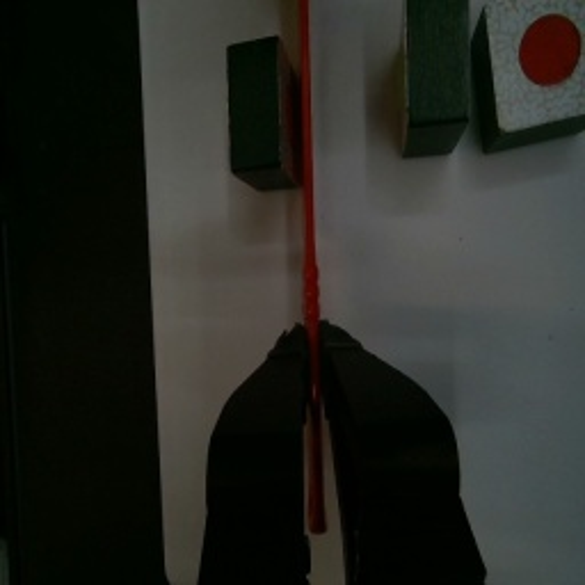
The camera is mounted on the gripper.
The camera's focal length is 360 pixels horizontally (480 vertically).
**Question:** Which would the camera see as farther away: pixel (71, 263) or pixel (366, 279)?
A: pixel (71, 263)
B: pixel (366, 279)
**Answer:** A

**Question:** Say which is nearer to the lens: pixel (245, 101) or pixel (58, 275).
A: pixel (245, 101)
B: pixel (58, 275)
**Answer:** A

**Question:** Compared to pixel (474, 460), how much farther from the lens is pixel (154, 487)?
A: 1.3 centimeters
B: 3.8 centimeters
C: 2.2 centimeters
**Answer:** B

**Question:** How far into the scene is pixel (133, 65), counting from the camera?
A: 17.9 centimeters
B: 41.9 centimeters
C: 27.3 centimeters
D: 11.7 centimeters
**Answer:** A

